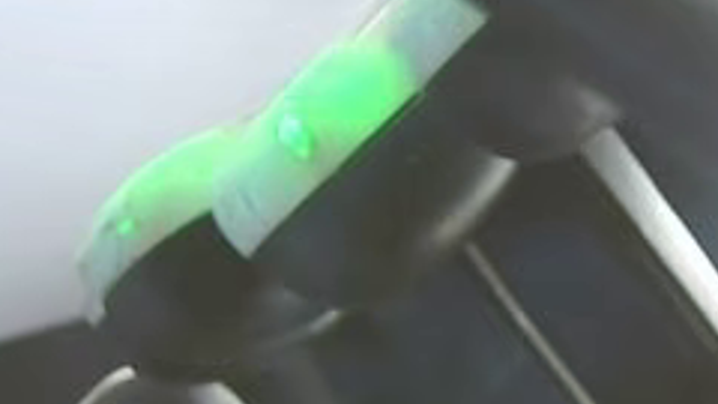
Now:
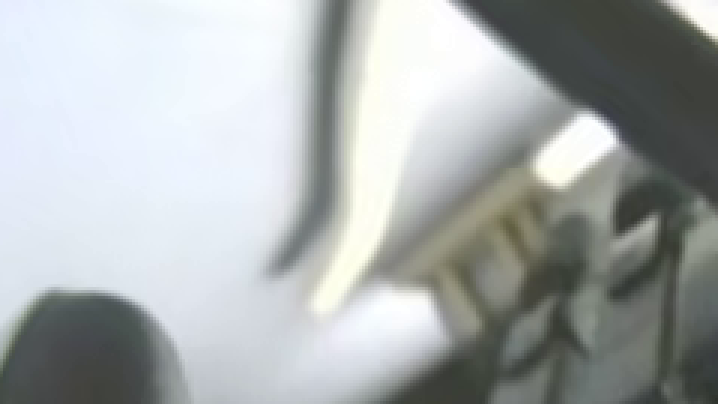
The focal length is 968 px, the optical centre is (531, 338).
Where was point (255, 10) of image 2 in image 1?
out of view
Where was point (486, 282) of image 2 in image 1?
out of view
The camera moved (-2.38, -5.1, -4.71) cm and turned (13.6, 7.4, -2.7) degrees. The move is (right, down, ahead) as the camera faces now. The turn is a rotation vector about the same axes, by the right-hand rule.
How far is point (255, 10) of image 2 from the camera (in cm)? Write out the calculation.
In image 1: out of view, so can't triangulate
Depth by eye ≈ 27.3 cm
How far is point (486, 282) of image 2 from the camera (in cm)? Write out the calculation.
In image 1: out of view, so can't triangulate
Depth by eye ≈ 52.3 cm
